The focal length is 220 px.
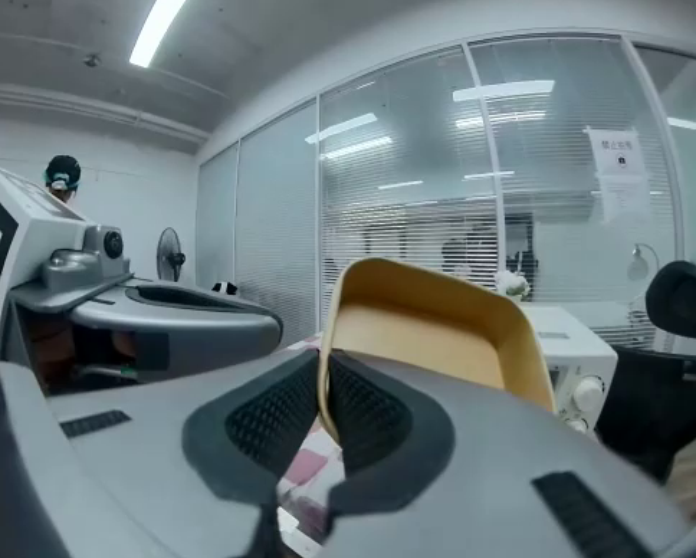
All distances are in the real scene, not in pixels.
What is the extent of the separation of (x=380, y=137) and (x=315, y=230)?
738mm

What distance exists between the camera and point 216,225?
7.113 ft

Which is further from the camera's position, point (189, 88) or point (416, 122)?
point (189, 88)

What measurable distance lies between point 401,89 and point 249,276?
1.907m

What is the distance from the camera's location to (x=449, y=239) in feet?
3.413

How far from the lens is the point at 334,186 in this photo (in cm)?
133.7

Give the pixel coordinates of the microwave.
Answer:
[573, 364]

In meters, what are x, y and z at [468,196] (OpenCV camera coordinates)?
(0.601, -0.390, 0.958)

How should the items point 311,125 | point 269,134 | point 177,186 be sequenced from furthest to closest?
point 177,186, point 269,134, point 311,125

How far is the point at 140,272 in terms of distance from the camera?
6.629 ft

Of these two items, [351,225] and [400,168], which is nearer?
[400,168]

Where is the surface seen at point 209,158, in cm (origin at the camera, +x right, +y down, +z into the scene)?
(-180.4, -152.9, 221.7)

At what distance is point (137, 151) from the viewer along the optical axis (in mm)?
1763

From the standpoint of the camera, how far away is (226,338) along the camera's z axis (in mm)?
91

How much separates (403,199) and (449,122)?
19.29 inches

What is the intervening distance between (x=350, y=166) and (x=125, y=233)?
2795mm

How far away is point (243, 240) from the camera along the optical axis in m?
1.901

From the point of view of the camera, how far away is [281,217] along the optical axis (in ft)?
5.263
